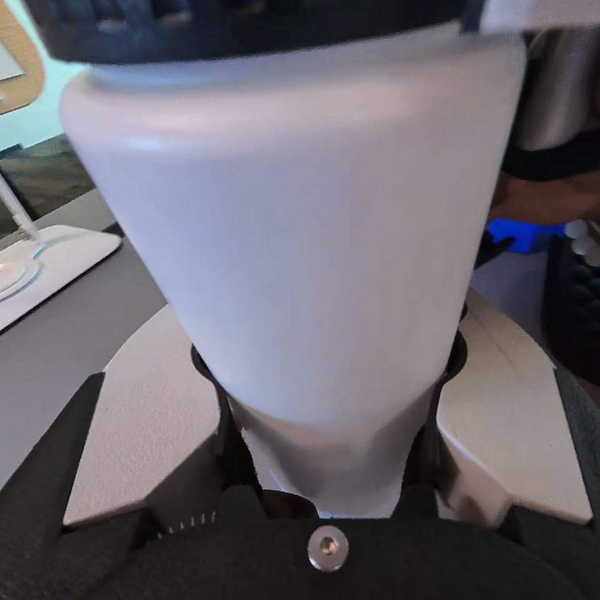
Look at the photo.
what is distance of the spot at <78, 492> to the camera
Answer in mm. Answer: Estimated at 63 millimetres.
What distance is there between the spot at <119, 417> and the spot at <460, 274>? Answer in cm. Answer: About 7.6 centimetres.
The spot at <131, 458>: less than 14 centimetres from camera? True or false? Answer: true
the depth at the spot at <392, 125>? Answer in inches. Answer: It's about 1.5 inches away.
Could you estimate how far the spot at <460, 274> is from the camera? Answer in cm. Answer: Depth: 6.1 centimetres.
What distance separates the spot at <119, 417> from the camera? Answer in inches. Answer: 3.0 inches, roughly.
